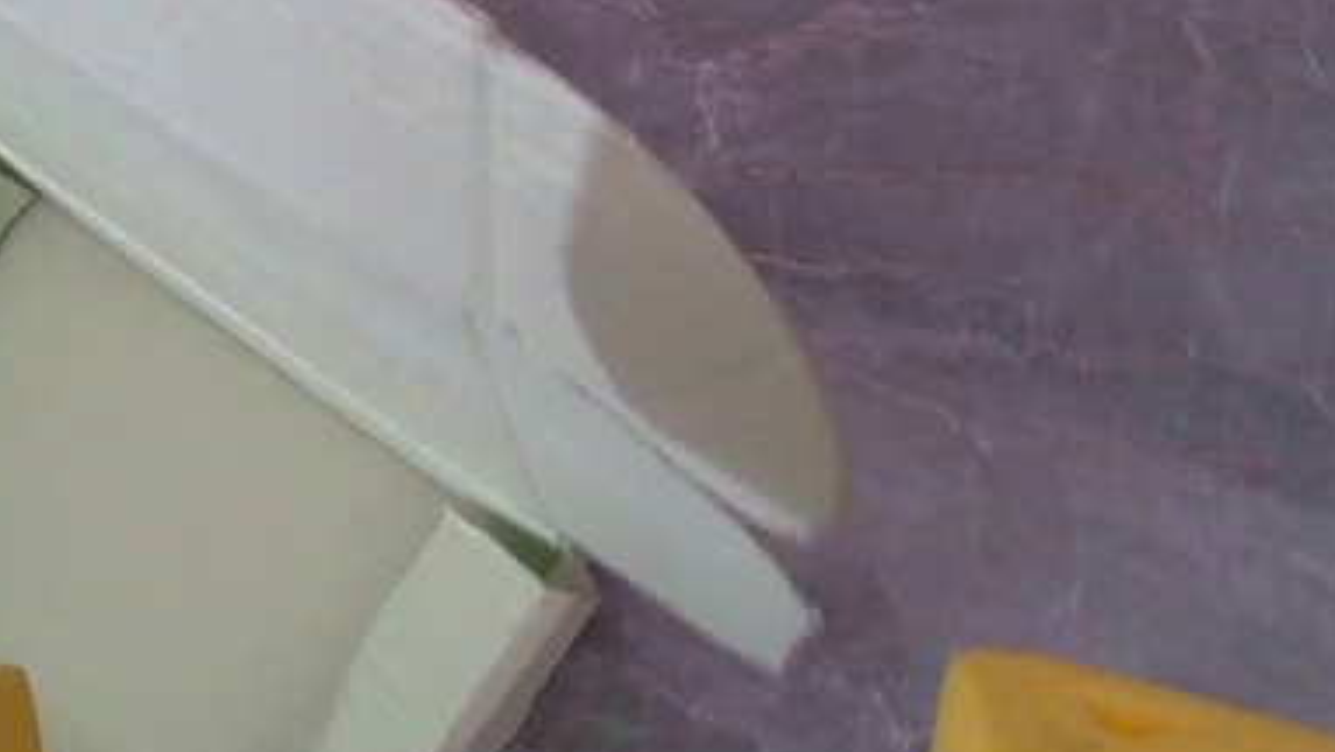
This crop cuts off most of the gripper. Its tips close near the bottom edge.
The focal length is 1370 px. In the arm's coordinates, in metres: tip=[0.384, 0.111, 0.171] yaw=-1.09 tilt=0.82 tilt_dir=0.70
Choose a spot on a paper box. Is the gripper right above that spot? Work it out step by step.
Paper box: pixel (218, 376)
Going straight down, the gripper lands at: (680, 702)
Offset right in the picture: about -0.088 m
Offset up in the picture: about 0.061 m
Picture right, in the arm's axes = (cos(yaw), sin(yaw)) = (cos(-1.09), sin(-1.09)) = (0.462, -0.887)
Picture up, in the arm's axes = (-sin(yaw), cos(yaw)) = (0.887, 0.462)
Move = offset right * picture right + offset up * picture up = -0.088 * (0.462, -0.887) + 0.061 * (0.887, 0.462) = (0.013, 0.106) m
Target = tip + move = (0.384, 0.111) + (0.013, 0.106) = (0.397, 0.217) m
Length of the move = sqrt(0.013^2 + 0.106^2) = 0.107 m
Lined up (within 0.02 m)? 0.107 >= 0.02, so no
